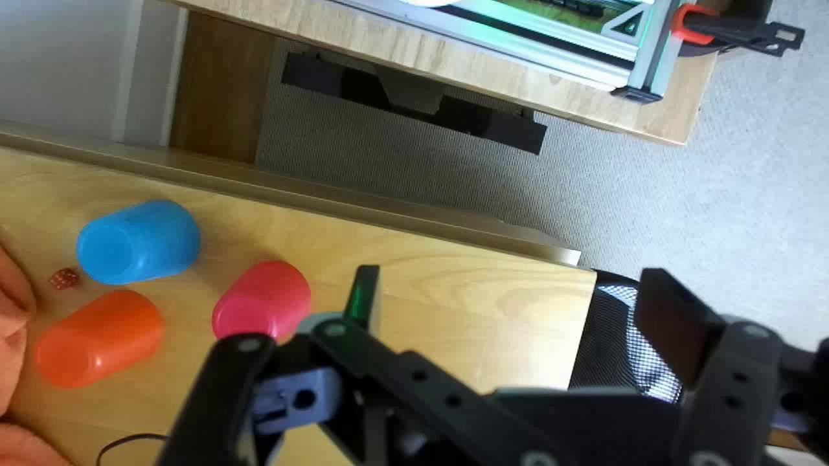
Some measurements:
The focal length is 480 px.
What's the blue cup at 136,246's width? 6.6cm
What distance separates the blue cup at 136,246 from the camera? 38.9cm
